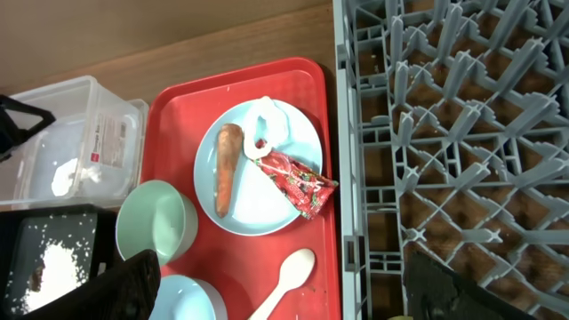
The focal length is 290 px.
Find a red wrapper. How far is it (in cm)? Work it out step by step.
Pixel: (307, 188)
Opposite edges: (259, 158), (325, 203)
Span in the image = √((325 − 259)² + (203 − 158)²) = 80 px
Physical span ≈ 10.1 cm
Distance from the camera = focal length × physical span ÷ span in the image = 290 × 10.1 ÷ 80 = 36.6 cm
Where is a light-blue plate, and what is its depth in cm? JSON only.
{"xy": [261, 213], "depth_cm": 37.8}
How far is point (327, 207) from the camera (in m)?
0.35
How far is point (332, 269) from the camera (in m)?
0.32
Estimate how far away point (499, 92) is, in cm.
30.8
